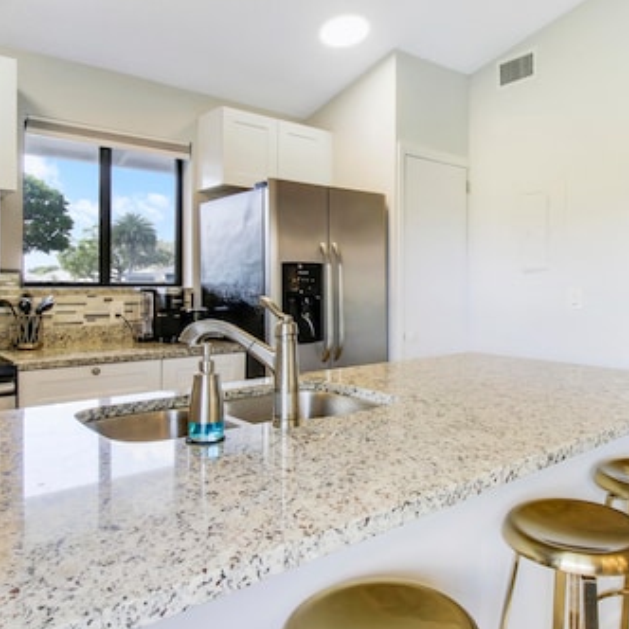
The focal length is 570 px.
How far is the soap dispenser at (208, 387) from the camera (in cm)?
113.5
